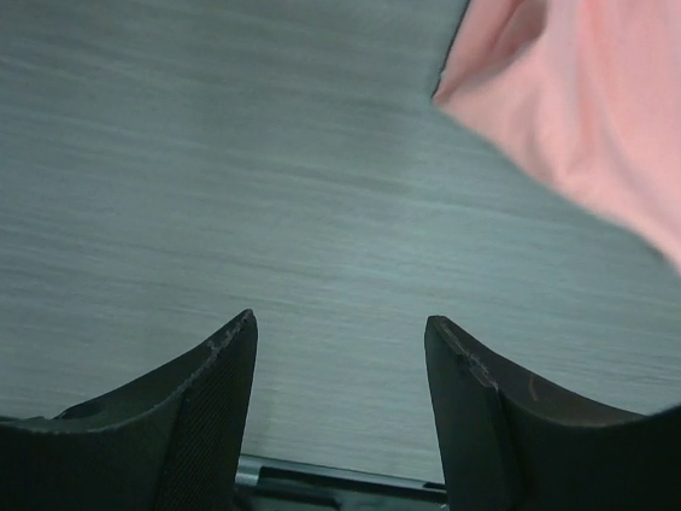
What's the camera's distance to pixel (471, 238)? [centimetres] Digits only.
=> 30.8
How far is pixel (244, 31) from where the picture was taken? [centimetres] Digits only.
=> 27.2
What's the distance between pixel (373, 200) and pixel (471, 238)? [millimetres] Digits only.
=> 70
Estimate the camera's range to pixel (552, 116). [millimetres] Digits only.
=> 280
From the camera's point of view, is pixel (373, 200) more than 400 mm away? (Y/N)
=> N.
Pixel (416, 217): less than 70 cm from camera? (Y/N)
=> Y.
